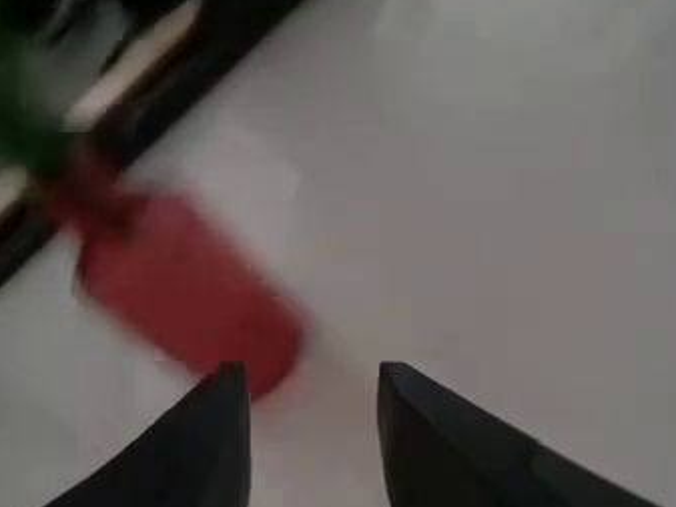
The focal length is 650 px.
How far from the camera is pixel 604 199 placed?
0.894ft

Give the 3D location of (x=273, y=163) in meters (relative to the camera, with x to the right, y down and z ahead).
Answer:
(-0.040, -0.055, 0.399)

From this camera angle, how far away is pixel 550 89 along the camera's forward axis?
323mm

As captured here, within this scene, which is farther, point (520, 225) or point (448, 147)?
point (448, 147)

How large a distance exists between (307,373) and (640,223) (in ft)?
0.472

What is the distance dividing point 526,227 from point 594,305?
4.8cm

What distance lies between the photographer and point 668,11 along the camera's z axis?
0.318 m

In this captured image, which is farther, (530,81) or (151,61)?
(151,61)

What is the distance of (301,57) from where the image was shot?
46.0 cm

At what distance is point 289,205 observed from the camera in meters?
0.367

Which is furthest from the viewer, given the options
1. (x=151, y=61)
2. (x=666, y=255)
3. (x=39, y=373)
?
(x=151, y=61)

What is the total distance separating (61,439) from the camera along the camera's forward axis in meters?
0.339

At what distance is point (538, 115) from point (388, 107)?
89mm

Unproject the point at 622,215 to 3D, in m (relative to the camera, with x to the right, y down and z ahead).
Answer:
(0.107, -0.014, 0.264)

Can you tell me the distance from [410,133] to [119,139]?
9.22 inches

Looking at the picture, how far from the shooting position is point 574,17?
34.7 centimetres

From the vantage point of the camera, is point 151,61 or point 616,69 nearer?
point 616,69

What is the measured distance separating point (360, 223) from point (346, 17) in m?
0.198

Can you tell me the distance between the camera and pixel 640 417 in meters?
0.216

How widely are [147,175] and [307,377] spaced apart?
0.247 metres

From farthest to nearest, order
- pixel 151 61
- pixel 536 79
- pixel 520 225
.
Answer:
1. pixel 151 61
2. pixel 536 79
3. pixel 520 225

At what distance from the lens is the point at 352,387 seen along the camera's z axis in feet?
0.895

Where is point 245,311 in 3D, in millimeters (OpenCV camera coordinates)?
(-39, 24, 271)
